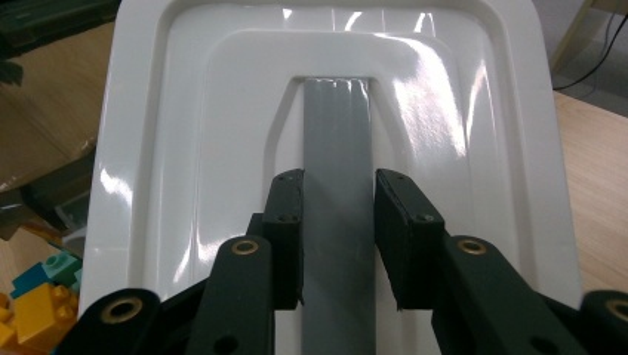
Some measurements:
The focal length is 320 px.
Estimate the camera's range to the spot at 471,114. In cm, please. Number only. 12.8
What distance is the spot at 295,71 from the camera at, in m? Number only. 0.138
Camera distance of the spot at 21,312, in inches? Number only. 7.5
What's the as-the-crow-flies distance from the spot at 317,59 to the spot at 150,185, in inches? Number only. 3.3
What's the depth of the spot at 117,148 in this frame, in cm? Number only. 11.3
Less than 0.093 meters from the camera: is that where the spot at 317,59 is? no
